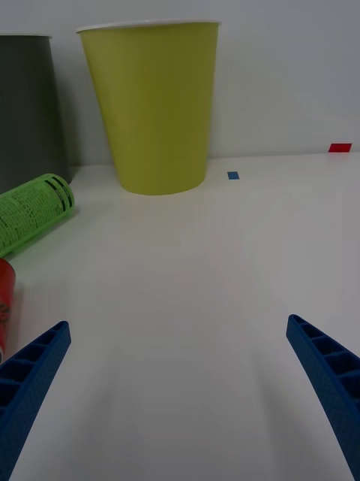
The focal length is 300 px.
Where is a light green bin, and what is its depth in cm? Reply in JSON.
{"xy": [153, 106], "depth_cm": 40.1}
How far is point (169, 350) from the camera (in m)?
0.236
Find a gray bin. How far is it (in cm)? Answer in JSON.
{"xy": [26, 106], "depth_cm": 42.2}
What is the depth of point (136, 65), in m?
0.369
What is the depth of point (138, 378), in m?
0.218
